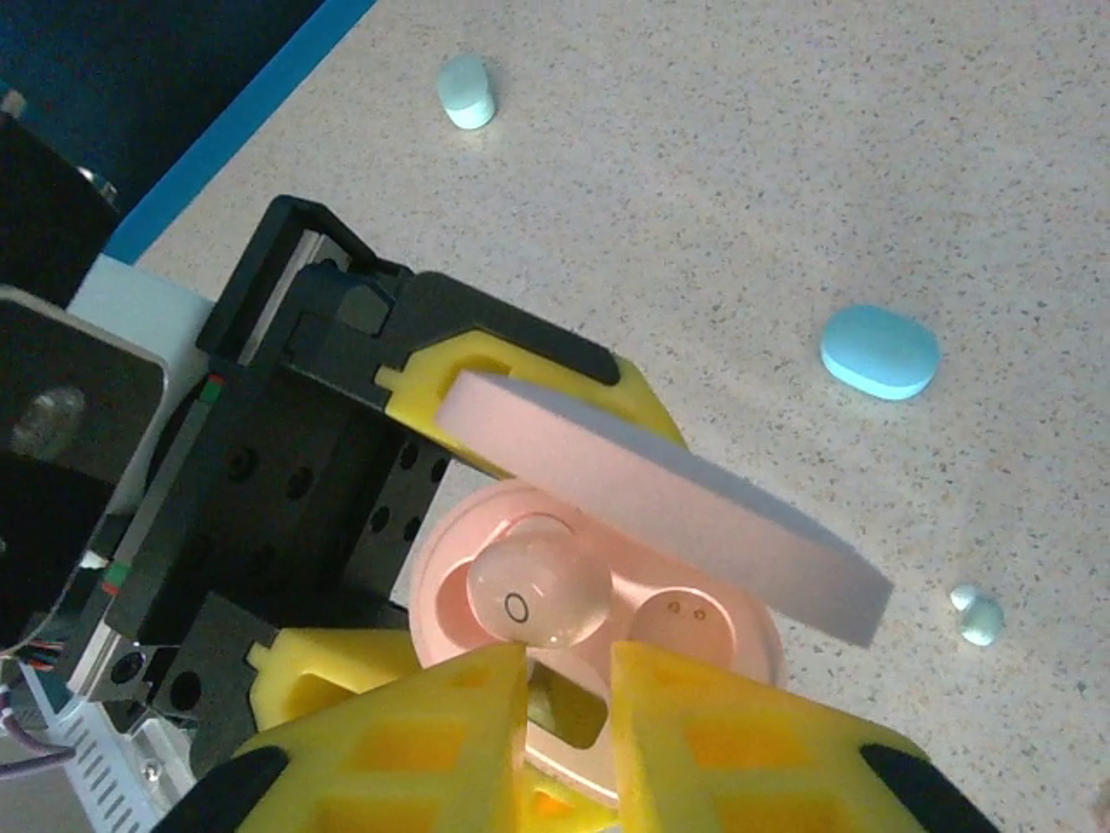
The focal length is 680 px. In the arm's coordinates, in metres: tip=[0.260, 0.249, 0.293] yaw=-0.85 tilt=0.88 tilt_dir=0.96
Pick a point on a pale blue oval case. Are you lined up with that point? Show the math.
Pale blue oval case: pixel (880, 353)
Where the gripper would land if lowered straight down: (576, 676)
Error right in the image ≈ 0.099 m
Error up in the image ≈ 0.164 m
Image right, in the arm's axes = (cos(yaw), sin(yaw)) = (cos(-0.85), sin(-0.85)) = (0.660, -0.751)
Image up, in the arm's axes = (-sin(yaw), cos(yaw)) = (0.751, 0.660)
Move = error right · image right + error up · image up = 0.099 · (0.660, -0.751) + 0.164 · (0.751, 0.660) = (0.189, 0.034) m
Goal = tip + move = (0.260, 0.249) + (0.189, 0.034) = (0.449, 0.283) m
Length of the move = √(0.189² + 0.034²) = 0.192 m
Lined up (within 0.02 m)? 0.192 ≥ 0.02, so no
